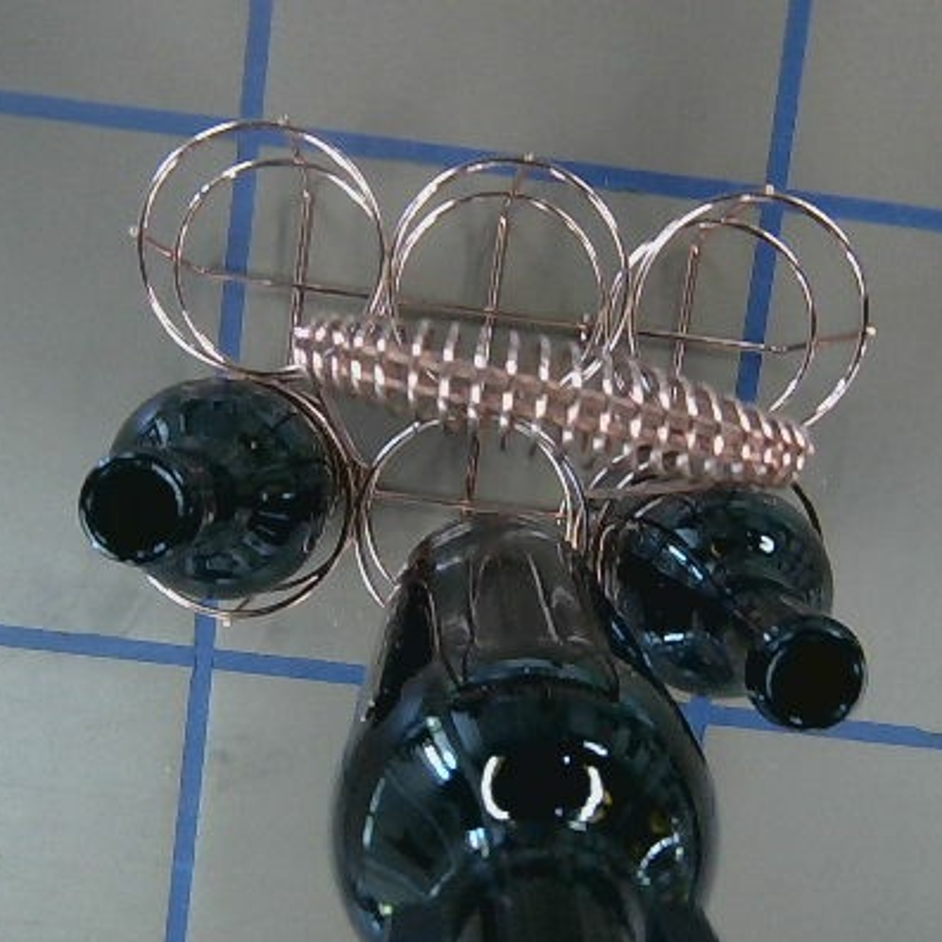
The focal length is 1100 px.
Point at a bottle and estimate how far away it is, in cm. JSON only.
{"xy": [209, 497], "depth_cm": 27.5}
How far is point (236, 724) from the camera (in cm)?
52.3
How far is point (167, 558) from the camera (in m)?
0.258
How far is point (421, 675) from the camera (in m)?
0.209
